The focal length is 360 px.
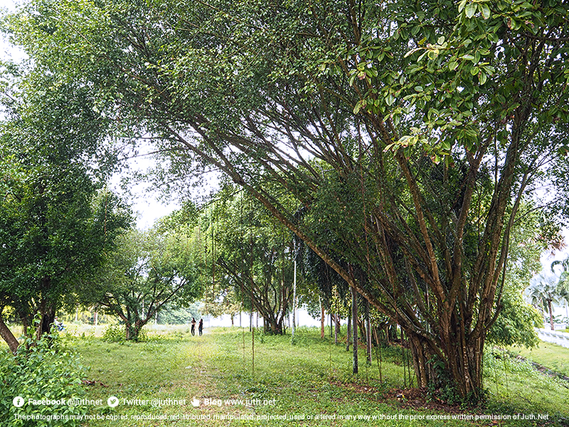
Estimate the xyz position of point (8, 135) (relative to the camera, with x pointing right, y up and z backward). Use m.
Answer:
(-4.78, 1.35, -6.26)

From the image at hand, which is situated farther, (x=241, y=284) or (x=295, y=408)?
(x=241, y=284)

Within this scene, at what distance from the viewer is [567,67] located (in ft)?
9.16

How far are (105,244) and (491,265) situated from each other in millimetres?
7912

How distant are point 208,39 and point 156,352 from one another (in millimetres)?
10646

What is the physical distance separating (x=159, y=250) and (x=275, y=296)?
653cm

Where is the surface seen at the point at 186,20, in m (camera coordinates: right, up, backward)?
(-1.51, 2.98, -5.58)

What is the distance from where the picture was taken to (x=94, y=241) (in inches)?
310

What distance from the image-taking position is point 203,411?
18.5 ft

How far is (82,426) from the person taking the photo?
492 cm

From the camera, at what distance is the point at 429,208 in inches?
254

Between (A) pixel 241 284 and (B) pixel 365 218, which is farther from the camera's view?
(A) pixel 241 284

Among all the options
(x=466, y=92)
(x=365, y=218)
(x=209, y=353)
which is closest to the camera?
(x=466, y=92)

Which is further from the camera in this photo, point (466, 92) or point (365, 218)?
point (365, 218)

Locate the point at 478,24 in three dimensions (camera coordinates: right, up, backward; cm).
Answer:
(135, 132, -252)

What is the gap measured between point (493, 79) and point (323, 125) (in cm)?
307

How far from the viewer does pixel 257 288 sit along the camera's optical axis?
1967 cm

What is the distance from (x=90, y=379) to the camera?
24.3 feet

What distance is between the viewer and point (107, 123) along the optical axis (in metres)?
5.50

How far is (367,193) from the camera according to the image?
5902 millimetres

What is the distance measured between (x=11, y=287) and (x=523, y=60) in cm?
878

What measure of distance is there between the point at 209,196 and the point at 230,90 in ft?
12.1

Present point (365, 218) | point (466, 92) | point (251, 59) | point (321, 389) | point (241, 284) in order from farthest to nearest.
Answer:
point (241, 284), point (321, 389), point (365, 218), point (251, 59), point (466, 92)
